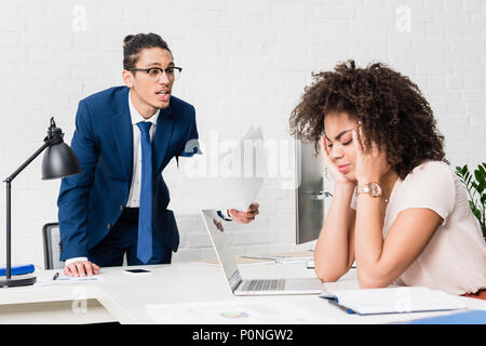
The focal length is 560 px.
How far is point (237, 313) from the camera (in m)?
1.045
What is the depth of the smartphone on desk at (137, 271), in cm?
183.1
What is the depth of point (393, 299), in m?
1.061
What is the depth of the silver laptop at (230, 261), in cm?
140.1
